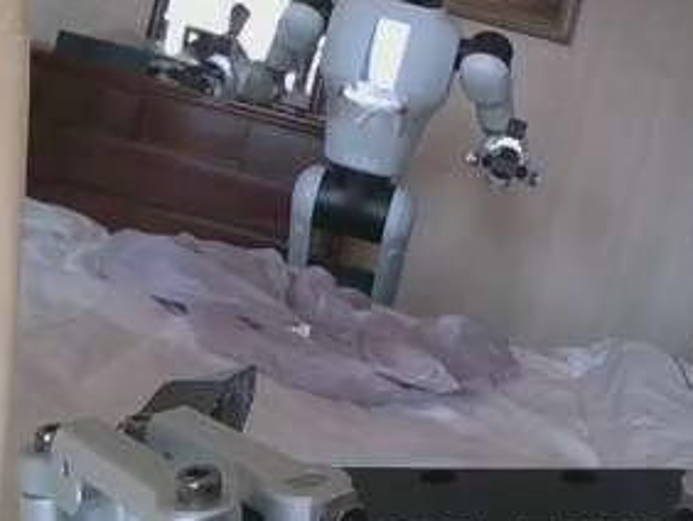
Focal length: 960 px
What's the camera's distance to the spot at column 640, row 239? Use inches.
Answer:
140.8 inches
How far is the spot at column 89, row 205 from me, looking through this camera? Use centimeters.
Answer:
325.9 centimeters
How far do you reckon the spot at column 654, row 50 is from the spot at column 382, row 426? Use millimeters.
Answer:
2837 millimeters
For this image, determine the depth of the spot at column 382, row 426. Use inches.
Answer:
41.8 inches
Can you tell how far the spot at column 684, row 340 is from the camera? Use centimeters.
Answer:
360.8 centimeters
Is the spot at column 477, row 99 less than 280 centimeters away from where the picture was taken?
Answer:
yes
